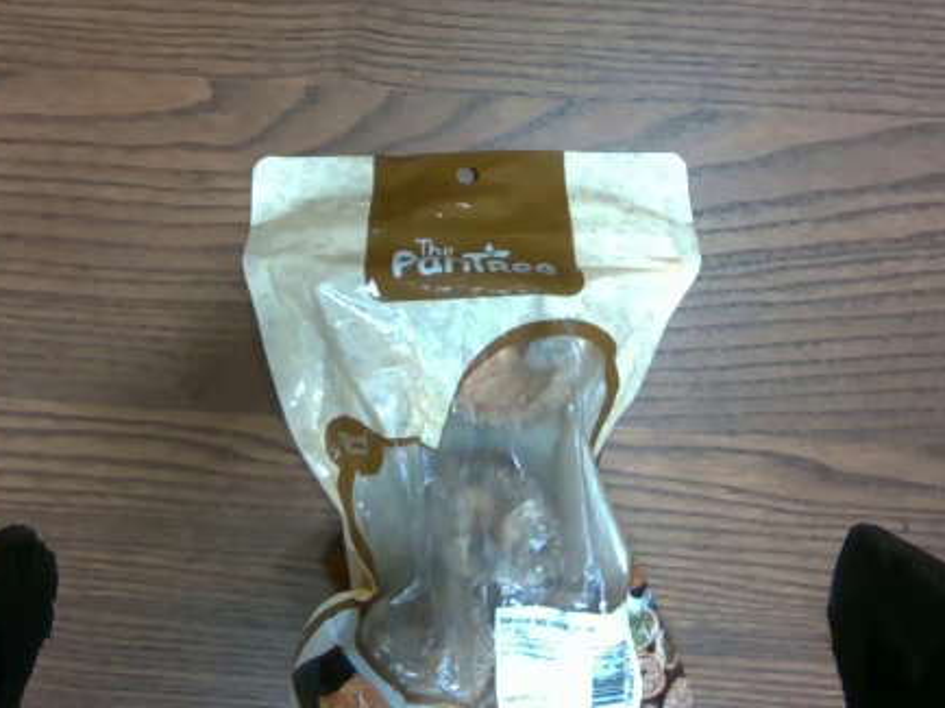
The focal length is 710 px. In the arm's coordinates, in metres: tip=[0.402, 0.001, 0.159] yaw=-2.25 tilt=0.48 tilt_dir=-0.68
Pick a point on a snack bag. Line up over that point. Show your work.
Snack bag: at (471, 279)
Going straight down, the gripper lands at: (422, 430)
Offset right in the image ≈ 0.014 m
Offset up in the image ≈ 0.049 m
Image right, in the arm's axes = (cos(yaw), sin(yaw)) = (cos(-2.25), sin(-2.25)) = (-0.628, -0.778)
Image up, in the arm's axes = (-sin(yaw), cos(yaw)) = (0.778, -0.628)
Move = offset right · image right + offset up · image up = 0.014 · (-0.628, -0.778) + 0.049 · (0.778, -0.628) = (0.029, -0.042) m
New position = tip + move = (0.402, 0.001) + (0.029, -0.042) = (0.431, -0.041) m
Length of the move = √(0.029² + (-0.042)²) = 0.051 m
Lined up already (within 0.02 m)? 0.051 ≥ 0.02, so no
